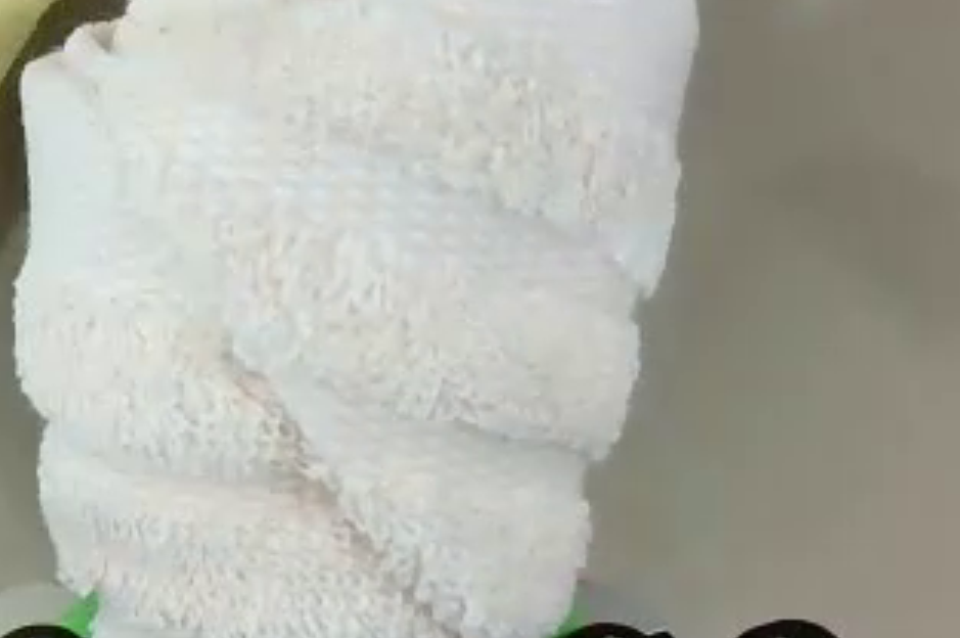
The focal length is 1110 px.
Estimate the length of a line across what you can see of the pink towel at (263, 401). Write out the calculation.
Real span ≈ 6.0 cm
Endpoints: (25, 392), (622, 417)
Span in the image = √((622 − 25)² + (417 − 392)²) = 598 px
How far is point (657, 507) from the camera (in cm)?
23.9
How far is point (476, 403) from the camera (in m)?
0.099
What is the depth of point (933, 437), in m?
0.234
